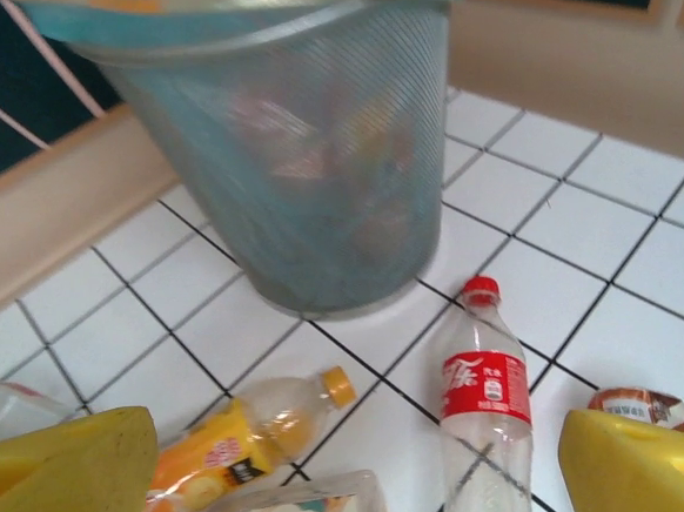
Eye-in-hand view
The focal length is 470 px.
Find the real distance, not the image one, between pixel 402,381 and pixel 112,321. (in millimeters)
318 mm.

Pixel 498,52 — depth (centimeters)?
64.1 cm.

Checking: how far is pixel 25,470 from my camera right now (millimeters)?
71 mm.

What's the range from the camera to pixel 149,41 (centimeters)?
22.2 cm.

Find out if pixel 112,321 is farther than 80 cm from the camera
No.

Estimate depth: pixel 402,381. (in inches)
15.4 in.

